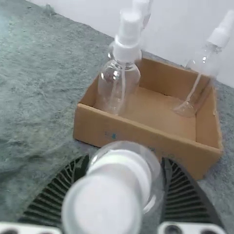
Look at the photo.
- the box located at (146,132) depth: 224 mm
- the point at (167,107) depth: 356 mm
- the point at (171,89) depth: 363 mm
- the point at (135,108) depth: 340 mm
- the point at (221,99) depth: 412 mm
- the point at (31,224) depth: 77 mm
